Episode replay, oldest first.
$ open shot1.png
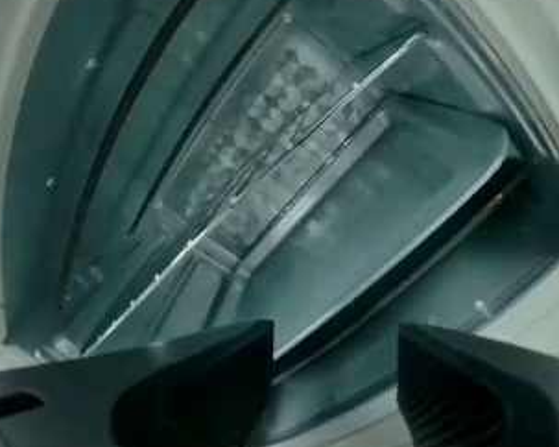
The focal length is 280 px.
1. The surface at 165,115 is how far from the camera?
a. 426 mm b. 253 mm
b
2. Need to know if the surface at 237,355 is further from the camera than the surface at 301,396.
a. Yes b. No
b
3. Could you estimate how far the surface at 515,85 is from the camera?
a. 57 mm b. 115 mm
a
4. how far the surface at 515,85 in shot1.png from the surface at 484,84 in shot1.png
17 mm
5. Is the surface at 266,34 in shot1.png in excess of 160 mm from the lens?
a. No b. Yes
b
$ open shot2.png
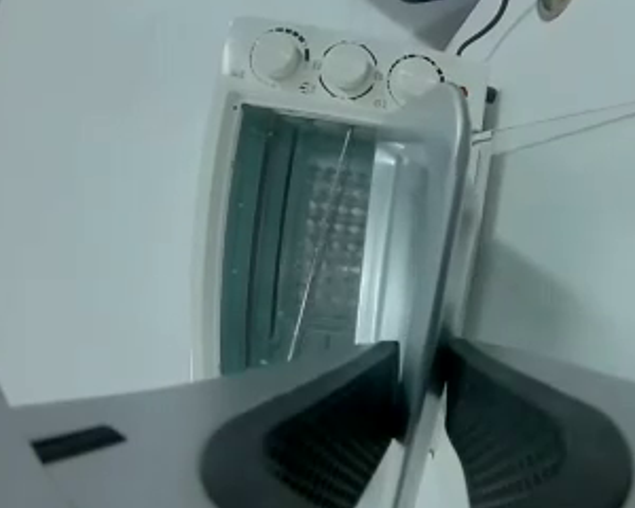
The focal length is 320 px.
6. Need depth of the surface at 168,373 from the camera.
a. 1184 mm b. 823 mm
b
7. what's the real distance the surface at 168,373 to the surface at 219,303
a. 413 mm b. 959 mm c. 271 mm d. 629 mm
d
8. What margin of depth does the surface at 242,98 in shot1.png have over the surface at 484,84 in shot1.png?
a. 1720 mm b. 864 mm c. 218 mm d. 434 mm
c
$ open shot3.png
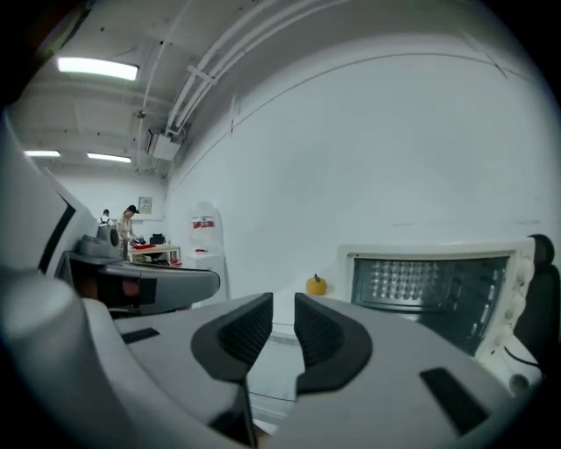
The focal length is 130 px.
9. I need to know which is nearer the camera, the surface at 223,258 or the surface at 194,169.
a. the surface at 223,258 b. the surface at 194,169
a
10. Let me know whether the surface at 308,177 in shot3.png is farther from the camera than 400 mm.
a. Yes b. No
a
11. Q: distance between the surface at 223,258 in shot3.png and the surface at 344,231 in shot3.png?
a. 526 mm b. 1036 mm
b
